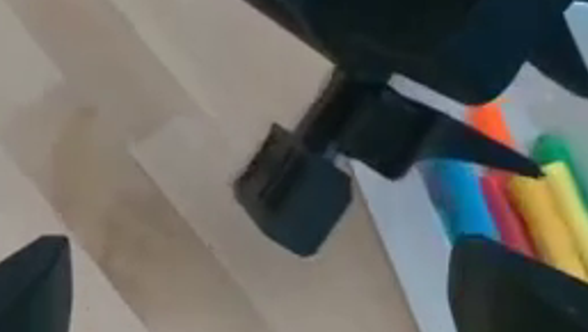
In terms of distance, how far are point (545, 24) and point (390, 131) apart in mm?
62

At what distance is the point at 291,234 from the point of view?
247 mm

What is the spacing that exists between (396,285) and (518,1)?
0.671ft

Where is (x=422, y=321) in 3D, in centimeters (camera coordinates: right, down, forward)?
(5.9, 7.4, 36.5)

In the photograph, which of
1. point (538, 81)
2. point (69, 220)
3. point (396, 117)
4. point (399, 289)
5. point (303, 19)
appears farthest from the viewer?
point (538, 81)

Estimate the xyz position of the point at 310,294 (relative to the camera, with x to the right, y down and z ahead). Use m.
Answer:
(0.006, 0.061, 0.360)

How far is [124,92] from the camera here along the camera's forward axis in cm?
37.1

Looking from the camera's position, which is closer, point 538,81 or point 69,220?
point 69,220

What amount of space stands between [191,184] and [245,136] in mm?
42

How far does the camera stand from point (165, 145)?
0.368 metres

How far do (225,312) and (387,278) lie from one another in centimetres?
8.6

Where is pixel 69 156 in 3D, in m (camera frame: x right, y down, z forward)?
(-0.108, -0.004, 0.347)

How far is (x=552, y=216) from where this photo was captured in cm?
38.6

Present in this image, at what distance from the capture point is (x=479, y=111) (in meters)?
0.419

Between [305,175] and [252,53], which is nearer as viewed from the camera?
[305,175]

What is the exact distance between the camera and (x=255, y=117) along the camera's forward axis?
392 mm

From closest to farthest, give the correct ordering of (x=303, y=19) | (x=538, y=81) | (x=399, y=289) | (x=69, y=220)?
(x=303, y=19)
(x=69, y=220)
(x=399, y=289)
(x=538, y=81)

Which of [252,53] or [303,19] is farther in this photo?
[252,53]

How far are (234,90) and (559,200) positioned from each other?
17.5cm

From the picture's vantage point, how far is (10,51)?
35.9 centimetres

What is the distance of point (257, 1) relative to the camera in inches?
9.32

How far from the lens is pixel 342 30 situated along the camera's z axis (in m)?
0.219

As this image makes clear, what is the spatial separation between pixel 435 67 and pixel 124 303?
0.189 m
